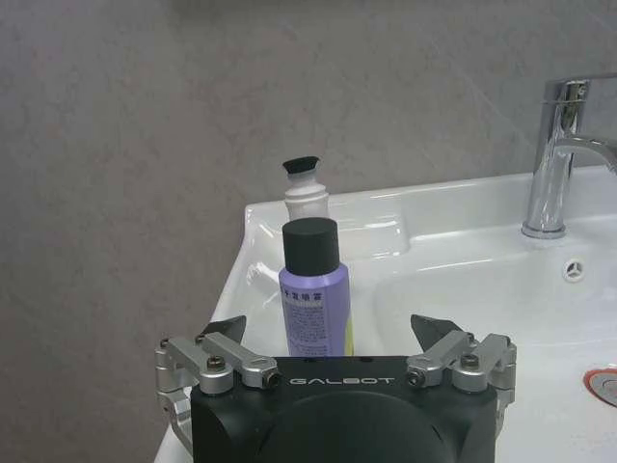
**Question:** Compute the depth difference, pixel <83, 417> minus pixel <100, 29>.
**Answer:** Pixel <83, 417> is farther by 19.2 cm.

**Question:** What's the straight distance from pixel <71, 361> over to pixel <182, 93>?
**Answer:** Around 46.4 cm.

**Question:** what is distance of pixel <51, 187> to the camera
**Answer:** Close to 51.7 cm.

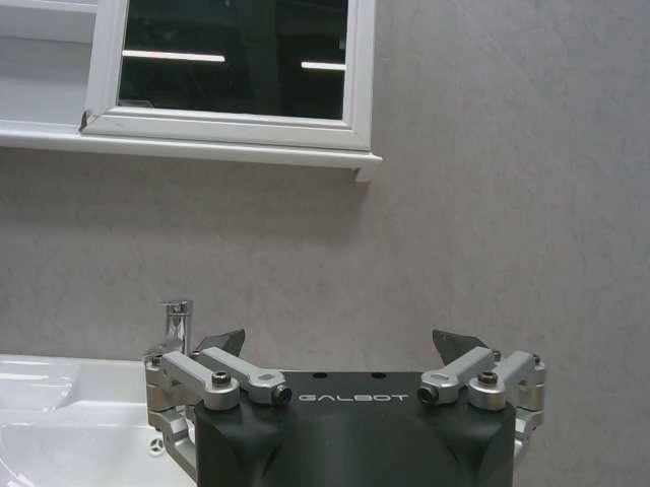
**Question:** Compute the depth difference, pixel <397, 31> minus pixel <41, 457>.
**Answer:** Pixel <397, 31> is farther by 21.9 cm.

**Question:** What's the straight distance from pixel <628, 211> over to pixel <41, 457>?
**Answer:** Around 107.8 cm.

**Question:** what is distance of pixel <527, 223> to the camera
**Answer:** Close to 75.1 cm.

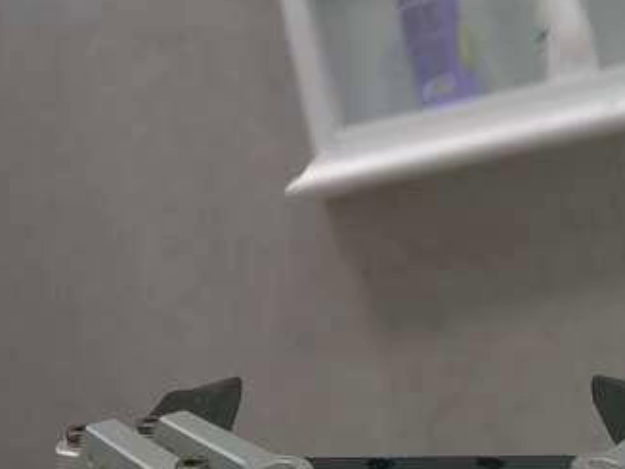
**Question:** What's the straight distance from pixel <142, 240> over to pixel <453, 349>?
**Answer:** Around 28.4 cm.

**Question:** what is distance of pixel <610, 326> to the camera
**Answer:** Close to 59.7 cm.

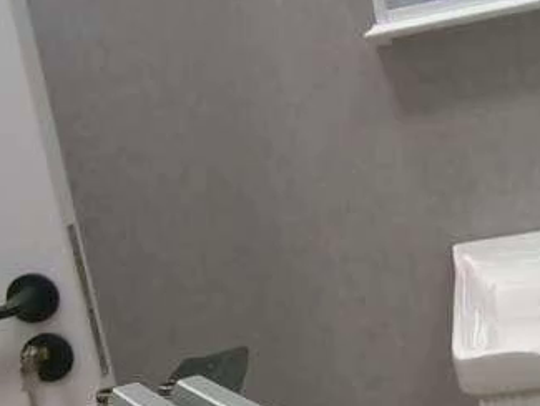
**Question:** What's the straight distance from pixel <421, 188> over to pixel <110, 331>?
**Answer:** Around 66.7 cm.

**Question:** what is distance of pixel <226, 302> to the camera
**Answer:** Close to 125.2 cm.

